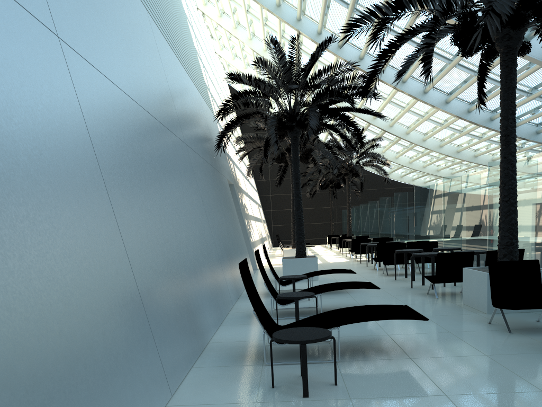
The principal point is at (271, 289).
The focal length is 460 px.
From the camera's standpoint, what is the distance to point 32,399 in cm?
228

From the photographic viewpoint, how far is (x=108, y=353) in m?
3.24

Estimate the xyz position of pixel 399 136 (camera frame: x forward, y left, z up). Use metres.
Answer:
(24.43, -6.80, 8.06)

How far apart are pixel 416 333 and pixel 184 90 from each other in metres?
8.01

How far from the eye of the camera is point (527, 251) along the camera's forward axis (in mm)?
9218

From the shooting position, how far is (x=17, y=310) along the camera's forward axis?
2358mm

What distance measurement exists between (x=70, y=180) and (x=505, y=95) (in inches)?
272

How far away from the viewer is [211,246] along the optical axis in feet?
28.3

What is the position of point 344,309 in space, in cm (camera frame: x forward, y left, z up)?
(587, -93, -25)

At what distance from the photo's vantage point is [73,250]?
3140mm

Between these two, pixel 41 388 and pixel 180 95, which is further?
pixel 180 95

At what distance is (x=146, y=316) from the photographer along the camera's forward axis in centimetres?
419

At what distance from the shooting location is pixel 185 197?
24.5 ft

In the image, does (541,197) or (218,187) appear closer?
(541,197)

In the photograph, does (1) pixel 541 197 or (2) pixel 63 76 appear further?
(1) pixel 541 197

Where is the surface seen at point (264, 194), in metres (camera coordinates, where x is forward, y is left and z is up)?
(37.49, 0.54, 7.73)

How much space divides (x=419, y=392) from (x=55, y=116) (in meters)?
3.71

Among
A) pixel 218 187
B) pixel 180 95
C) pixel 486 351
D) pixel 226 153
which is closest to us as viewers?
pixel 486 351

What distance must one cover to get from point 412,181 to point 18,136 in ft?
121

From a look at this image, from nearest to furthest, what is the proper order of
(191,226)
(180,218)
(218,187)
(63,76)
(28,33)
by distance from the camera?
(28,33)
(63,76)
(180,218)
(191,226)
(218,187)

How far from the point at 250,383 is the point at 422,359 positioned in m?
1.94

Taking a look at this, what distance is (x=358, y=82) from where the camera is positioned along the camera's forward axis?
11900 mm

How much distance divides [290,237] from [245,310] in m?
29.6
